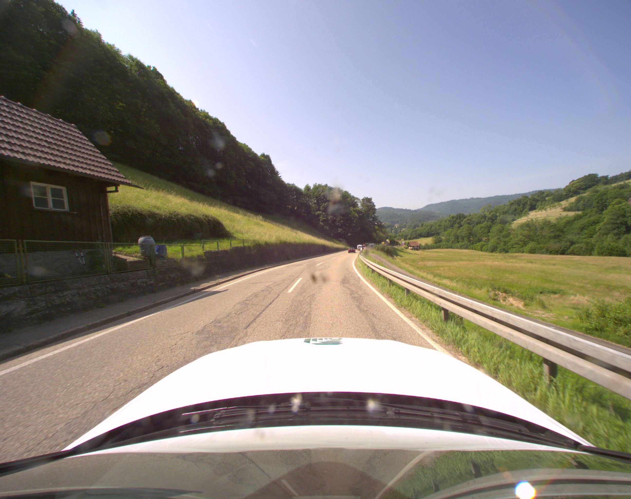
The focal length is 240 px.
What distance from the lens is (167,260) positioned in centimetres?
974

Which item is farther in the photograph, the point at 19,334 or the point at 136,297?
the point at 136,297

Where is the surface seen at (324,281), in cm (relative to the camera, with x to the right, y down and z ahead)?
(19, 150, 1062)

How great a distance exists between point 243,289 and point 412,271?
111ft

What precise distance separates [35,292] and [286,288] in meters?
6.36

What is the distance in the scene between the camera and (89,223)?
26.8 feet

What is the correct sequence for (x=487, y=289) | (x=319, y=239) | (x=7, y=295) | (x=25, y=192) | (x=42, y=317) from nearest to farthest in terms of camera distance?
(x=7, y=295)
(x=42, y=317)
(x=25, y=192)
(x=487, y=289)
(x=319, y=239)

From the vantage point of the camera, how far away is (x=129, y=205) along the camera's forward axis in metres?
13.4

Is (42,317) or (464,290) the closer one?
(42,317)

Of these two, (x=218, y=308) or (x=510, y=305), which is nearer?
(x=218, y=308)

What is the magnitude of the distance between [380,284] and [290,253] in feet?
73.5

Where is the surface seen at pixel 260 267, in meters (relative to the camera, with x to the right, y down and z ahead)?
(-4.87, 1.61, 19.40)

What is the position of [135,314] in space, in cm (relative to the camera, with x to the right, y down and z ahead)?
(-474, 168, 606)

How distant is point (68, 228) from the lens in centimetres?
753

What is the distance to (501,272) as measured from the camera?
55908 mm

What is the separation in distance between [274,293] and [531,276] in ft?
207

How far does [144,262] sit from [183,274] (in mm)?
2205

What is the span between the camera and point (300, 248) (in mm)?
37043

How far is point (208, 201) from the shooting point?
1716 inches

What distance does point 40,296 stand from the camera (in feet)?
16.6

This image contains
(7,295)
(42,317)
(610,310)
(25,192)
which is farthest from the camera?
(610,310)

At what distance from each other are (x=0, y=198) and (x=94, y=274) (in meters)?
2.85

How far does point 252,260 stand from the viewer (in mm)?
20374
